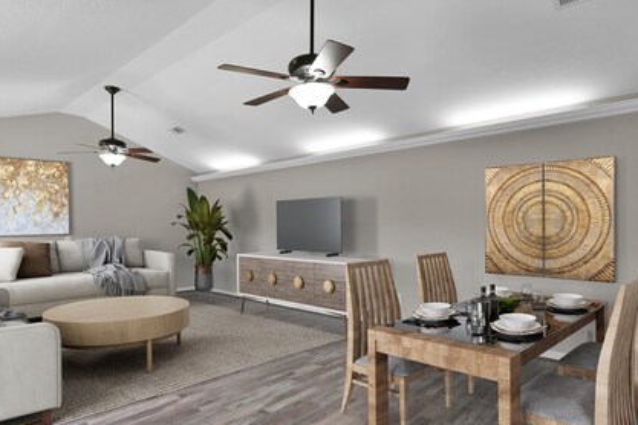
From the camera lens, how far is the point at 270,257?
5.37 metres

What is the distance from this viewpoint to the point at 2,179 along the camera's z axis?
18.7 ft

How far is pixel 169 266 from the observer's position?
20.0ft

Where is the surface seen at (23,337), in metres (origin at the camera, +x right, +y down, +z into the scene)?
(-1.66, 0.70, 2.35)

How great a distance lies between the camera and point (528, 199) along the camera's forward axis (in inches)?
154

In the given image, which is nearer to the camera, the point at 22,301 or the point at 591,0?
the point at 591,0

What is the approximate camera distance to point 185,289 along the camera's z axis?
7.42 meters

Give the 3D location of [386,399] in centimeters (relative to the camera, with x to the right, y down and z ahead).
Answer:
(36, 101, 233)

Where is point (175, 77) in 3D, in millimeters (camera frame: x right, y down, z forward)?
(-1550, -1446, 4646)

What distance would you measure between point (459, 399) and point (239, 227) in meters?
4.88

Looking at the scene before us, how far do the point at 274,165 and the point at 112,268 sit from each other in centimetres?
257

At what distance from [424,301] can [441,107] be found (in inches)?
78.4

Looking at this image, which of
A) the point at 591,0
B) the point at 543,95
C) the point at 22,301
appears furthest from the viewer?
the point at 22,301

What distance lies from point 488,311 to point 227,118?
4.09 meters

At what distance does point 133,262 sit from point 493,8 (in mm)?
5599

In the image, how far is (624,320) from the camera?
1.78m

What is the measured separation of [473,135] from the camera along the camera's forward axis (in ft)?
13.6

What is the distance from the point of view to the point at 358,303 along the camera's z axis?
2.61 metres

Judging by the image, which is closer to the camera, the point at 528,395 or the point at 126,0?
the point at 528,395

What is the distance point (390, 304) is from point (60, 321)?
99.6 inches

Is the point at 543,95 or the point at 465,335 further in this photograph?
the point at 543,95

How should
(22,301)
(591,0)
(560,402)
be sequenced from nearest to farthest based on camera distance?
(560,402)
(591,0)
(22,301)

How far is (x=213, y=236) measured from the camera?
6798 millimetres
